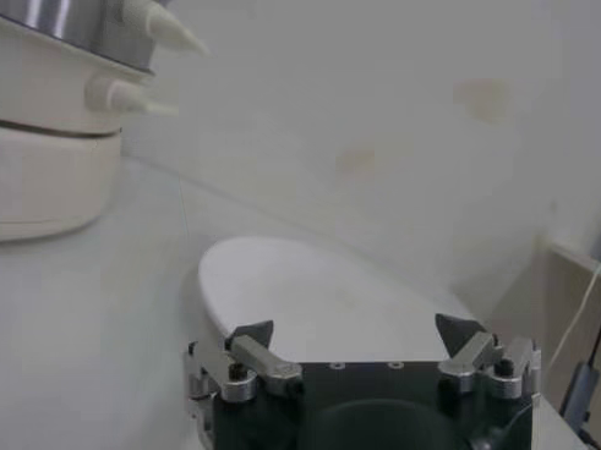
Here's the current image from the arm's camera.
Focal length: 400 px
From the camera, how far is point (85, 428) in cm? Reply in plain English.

19.5 centimeters from the camera.

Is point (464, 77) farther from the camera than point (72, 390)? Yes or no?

yes

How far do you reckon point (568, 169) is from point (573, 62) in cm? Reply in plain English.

Around 18.0 centimeters, point to point.

